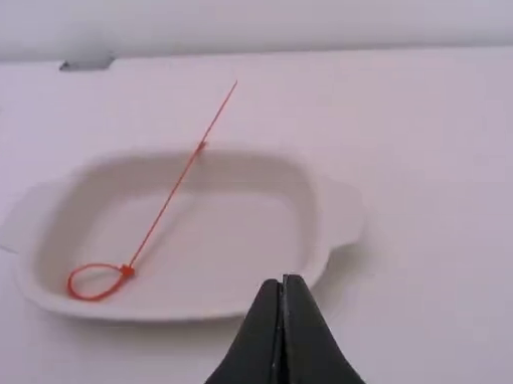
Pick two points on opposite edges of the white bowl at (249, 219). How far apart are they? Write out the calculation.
Real size ≈ 22.5 cm
Edges: (16, 252), (363, 217)
Size in the image = √((363 − 16)² + (252 − 217)²) = 349 px
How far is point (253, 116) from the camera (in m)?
0.42
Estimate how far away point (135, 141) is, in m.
0.39
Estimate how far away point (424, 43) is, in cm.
55.9
